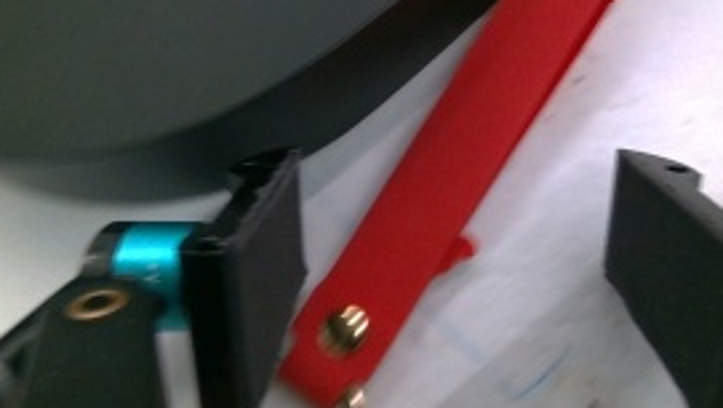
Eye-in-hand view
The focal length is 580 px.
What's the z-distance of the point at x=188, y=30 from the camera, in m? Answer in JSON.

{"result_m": 0.131}

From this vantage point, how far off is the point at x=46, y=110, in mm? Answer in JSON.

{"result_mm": 131}

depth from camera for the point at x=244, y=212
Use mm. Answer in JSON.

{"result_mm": 77}

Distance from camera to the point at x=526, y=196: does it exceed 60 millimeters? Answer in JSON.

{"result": true}

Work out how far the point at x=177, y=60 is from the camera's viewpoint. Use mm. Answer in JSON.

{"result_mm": 130}

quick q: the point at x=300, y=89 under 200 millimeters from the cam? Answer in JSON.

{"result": true}

